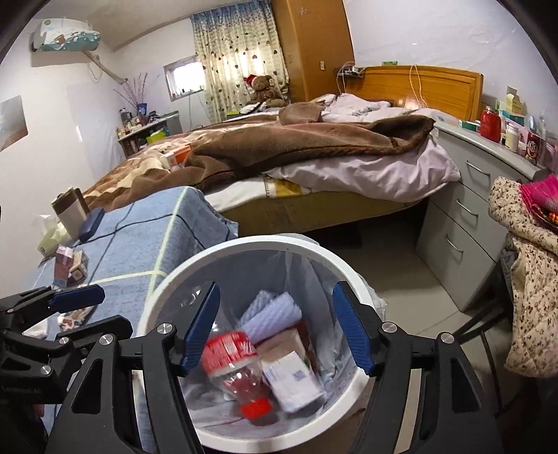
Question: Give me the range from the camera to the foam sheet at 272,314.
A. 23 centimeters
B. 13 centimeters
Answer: A

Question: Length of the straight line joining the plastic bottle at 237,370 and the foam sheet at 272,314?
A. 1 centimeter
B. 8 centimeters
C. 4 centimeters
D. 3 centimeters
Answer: B

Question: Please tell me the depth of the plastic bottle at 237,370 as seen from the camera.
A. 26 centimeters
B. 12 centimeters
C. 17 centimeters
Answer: C

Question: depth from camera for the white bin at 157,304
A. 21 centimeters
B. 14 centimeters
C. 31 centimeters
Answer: A

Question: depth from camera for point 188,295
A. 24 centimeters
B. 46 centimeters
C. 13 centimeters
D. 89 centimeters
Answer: A

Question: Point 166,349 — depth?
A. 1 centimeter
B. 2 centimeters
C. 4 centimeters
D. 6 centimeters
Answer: D

